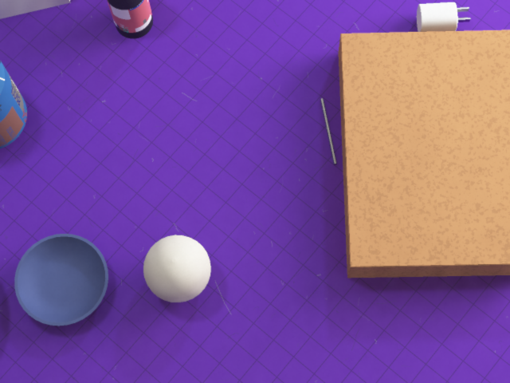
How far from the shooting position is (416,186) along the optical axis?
102.3 cm

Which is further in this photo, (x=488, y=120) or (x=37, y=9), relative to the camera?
(x=37, y=9)

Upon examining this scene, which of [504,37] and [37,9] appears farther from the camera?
[37,9]

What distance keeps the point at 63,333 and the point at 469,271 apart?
0.413 m

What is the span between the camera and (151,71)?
1120mm

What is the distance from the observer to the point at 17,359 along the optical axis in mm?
1025

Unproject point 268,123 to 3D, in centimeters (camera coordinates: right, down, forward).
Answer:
(1.4, -7.3, 109.7)

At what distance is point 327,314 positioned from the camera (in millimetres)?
1031

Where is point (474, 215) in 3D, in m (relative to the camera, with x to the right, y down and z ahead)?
(0.217, 0.023, 1.012)

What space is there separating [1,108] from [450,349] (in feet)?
1.668

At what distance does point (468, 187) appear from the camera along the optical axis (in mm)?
1021

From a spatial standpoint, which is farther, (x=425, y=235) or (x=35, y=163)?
(x=35, y=163)

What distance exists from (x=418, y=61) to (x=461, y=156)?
0.113 meters

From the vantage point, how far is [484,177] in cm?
102.4

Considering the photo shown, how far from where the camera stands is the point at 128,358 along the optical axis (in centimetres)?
102.2

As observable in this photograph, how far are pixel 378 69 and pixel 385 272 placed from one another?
21.2 centimetres

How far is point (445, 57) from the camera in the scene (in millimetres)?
1066
